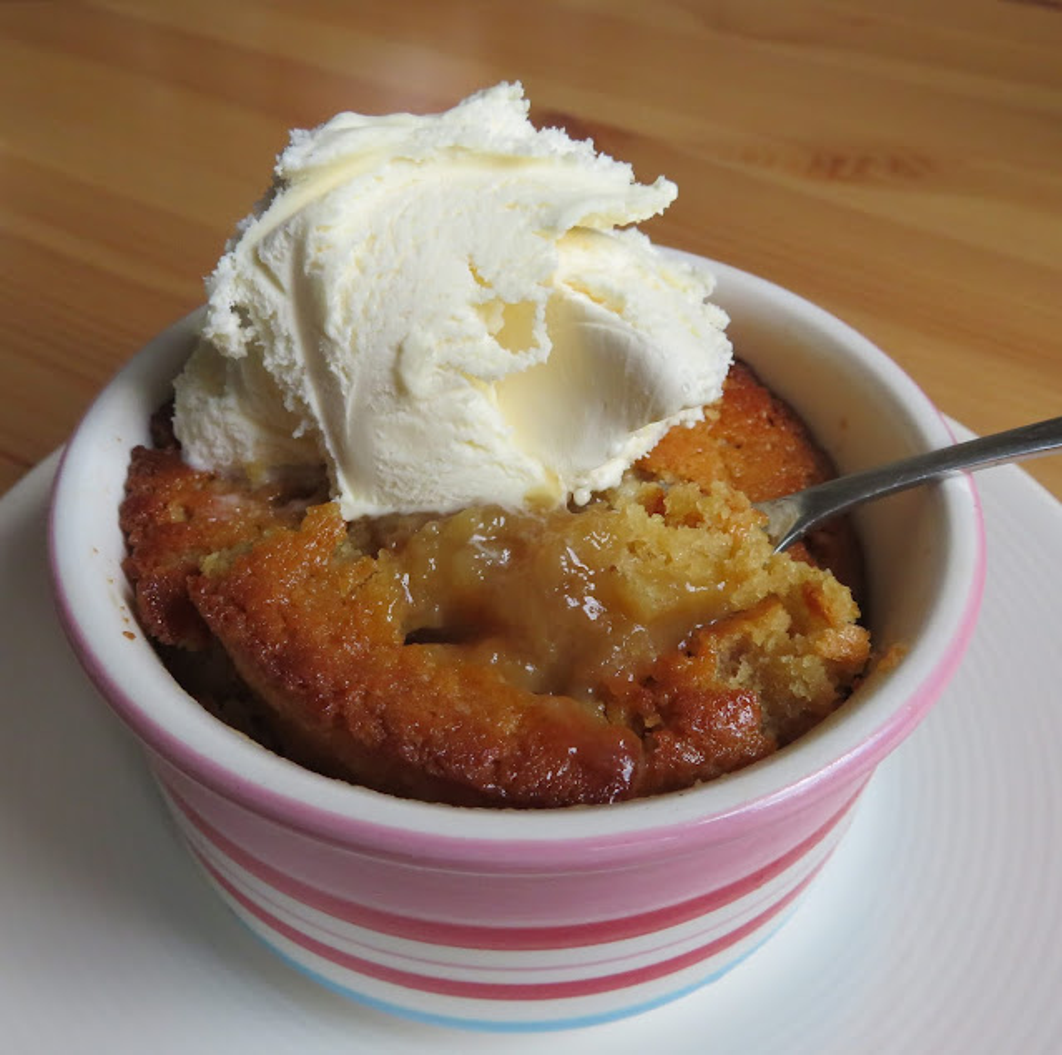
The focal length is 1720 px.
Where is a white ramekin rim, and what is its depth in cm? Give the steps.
Position in the image: (494, 826)
Edge pixels: (88, 673), (953, 667)
Apparent span = √((953 - 88)² + (673 - 667)²) = 865 px
True span ≈ 8.1 cm
Depth = focal length · true span / apparent span = 1720 · 8.1 / 865 = 16.1 cm
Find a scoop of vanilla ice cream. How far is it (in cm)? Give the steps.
Position in the image: (449, 319)
Edge pixels: (205, 334), (718, 309)
Apparent span = √((718 - 205)² + (334 - 309)²) = 514 px
True span ≈ 5.5 cm
Depth = focal length · true span / apparent span = 1720 · 5.5 / 514 = 18.4 cm
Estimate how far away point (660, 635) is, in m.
0.18
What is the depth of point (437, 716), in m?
0.17
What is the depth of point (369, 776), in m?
0.17
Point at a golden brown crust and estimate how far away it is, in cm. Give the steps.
Position in the image: (516, 623)
Edge pixels: (142, 613), (865, 633)
Apparent span = √((865 - 142)² + (633 - 613)²) = 723 px
True span ≈ 7.5 cm
Depth = focal length · true span / apparent span = 1720 · 7.5 / 723 = 17.8 cm
